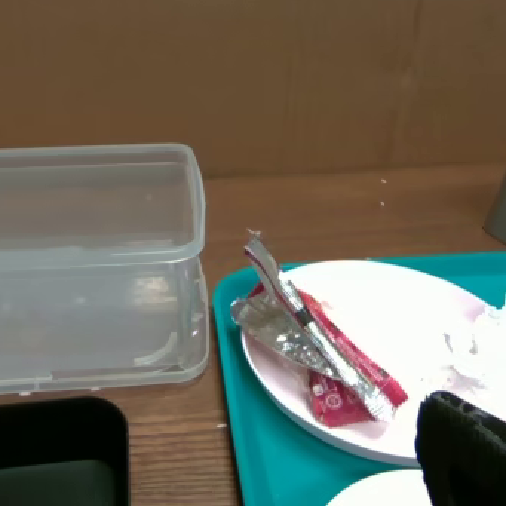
After a horizontal flip of this frame, like a selfie preview, where would the white tissue appear: left or right?
A: left
B: right
A: left
After a vertical cut through the gripper's center, which piece, right or left, should I keep to hold on to the white tissue?
A: right
B: left
A: right
